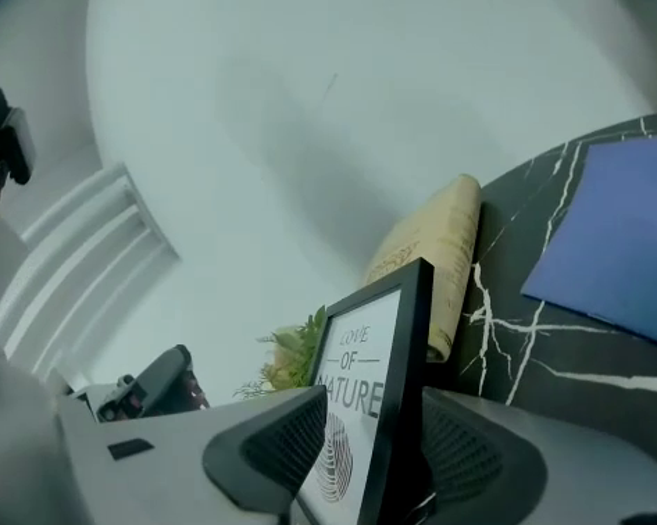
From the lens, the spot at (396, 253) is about 22.4 cm away.
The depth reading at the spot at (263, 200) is 58.2 cm.
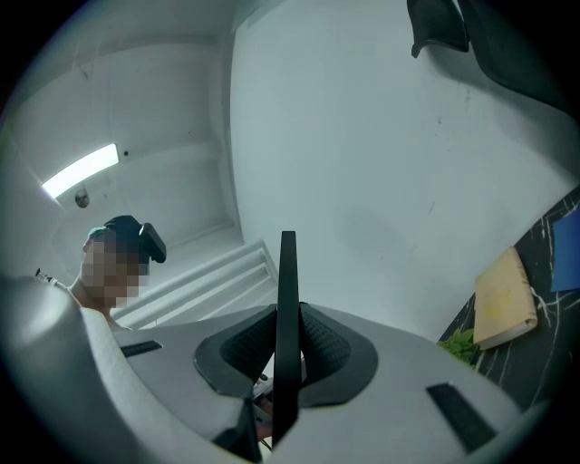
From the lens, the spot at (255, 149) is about 90.7 cm away.
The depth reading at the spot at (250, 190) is 117.2 cm.
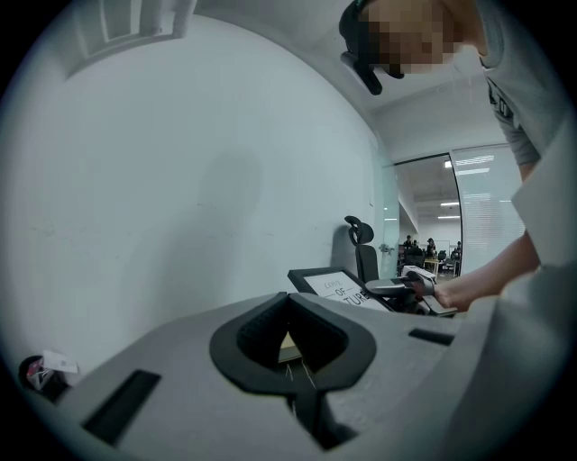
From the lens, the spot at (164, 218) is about 34.5 cm away.
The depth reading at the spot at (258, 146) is 53.6 cm.
